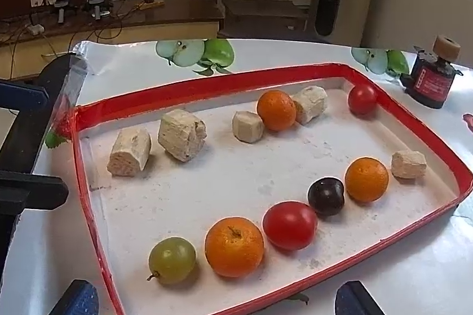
the grape measured width	27 millimetres
